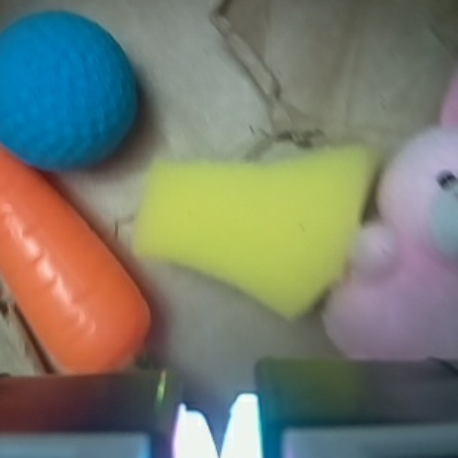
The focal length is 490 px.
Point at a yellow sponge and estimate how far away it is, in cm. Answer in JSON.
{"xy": [269, 228], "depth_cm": 11.6}
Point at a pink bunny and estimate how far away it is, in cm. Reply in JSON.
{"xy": [433, 275], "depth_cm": 11.0}
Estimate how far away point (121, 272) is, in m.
0.131
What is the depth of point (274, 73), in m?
0.138
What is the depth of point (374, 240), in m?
0.111
